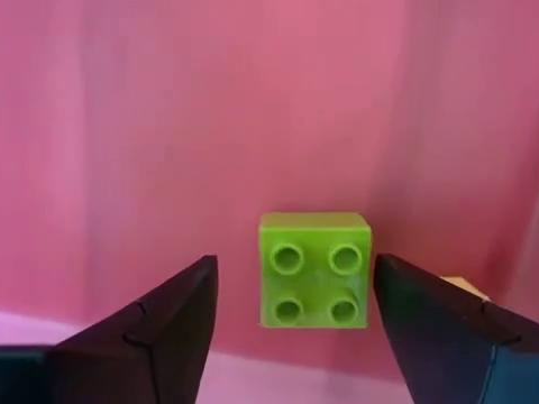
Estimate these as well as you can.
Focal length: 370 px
The sideways correction needed to align the end effector with the small lime-green studded plastic brick is 0.5 cm right.
In end-effector coordinates, the vertical delta from the gripper's pointing axis to the small lime-green studded plastic brick is 0.8 cm up.
